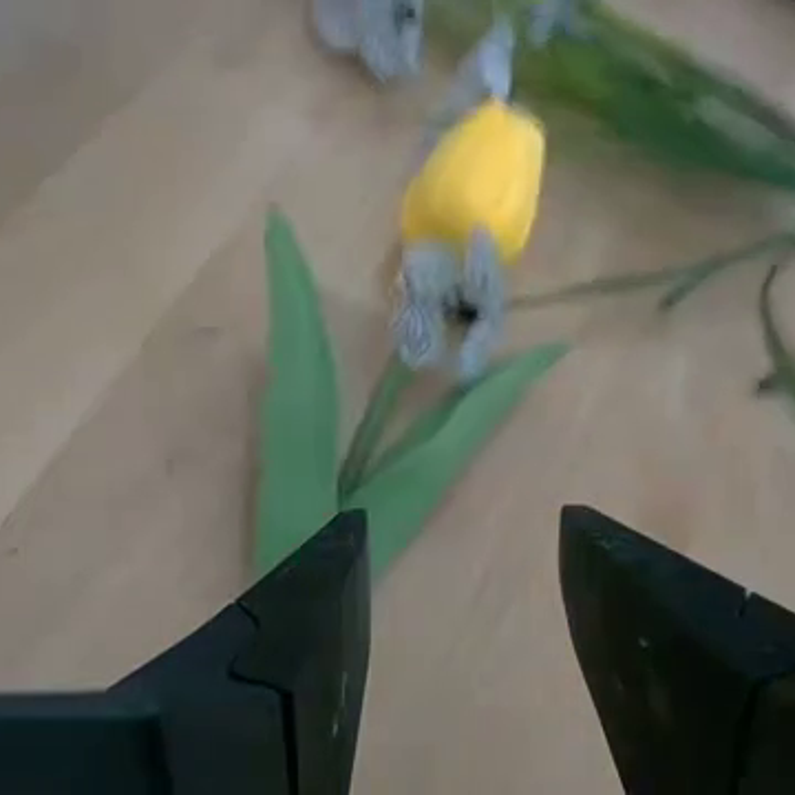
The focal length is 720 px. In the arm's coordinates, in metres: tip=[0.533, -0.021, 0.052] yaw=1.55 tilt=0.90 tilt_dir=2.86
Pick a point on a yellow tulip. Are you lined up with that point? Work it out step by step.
Yellow tulip: pixel (475, 182)
Going straight down, the gripper lands at: (373, 603)
Offset right in the image ≈ 0.014 m
Offset up in the image ≈ 0.091 m
Image right, in the arm's axes = (cos(yaw), sin(yaw)) = (cos(1.55), sin(1.55)) = (0.021, 1.000)
Image up, in the arm's axes = (-sin(yaw), cos(yaw)) = (-1.000, 0.021)
Move = offset right · image right + offset up · image up = 0.014 · (0.021, 1.000) + 0.091 · (-1.000, 0.021) = (-0.091, 0.016) m
New position = tip + move = (0.533, -0.021) + (-0.091, 0.016) = (0.442, -0.005) m
Length of the move = √((-0.091)² + 0.016²) = 0.092 m
Lined up (within 0.02 m)? 0.092 ≥ 0.02, so no
